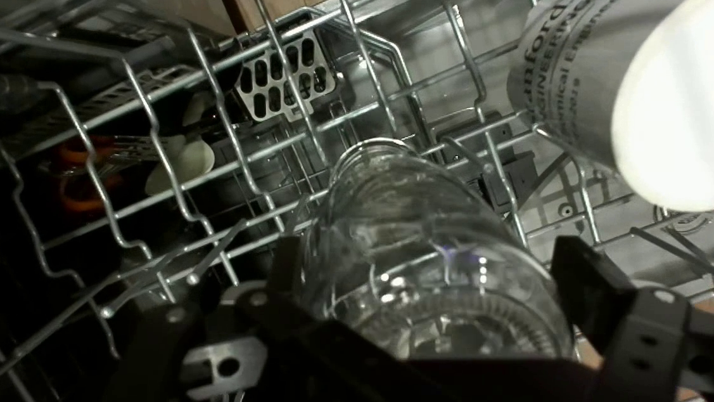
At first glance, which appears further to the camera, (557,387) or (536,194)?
(536,194)

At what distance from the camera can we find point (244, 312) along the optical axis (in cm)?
10.8

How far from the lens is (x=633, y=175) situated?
164mm

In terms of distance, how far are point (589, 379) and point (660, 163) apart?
10.4 cm

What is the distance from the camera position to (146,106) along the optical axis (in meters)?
0.256

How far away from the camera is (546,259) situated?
0.989 ft

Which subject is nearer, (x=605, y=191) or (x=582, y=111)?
(x=582, y=111)

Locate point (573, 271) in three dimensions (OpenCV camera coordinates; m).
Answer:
(0.068, 0.022, 0.148)

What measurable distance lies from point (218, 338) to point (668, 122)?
15.5 centimetres

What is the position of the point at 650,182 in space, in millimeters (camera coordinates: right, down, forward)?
(102, -6, 166)

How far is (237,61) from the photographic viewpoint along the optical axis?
25.6 centimetres

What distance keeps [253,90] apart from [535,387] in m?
0.402

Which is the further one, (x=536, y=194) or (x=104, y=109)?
(x=104, y=109)

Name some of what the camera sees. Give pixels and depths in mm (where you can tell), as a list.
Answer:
- cutlery basket (287,74)
- cup (682,99): 154 mm
- clear glass jar (422,233)

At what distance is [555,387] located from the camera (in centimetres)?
8.9

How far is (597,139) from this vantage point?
171 mm

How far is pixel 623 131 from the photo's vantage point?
0.158 metres
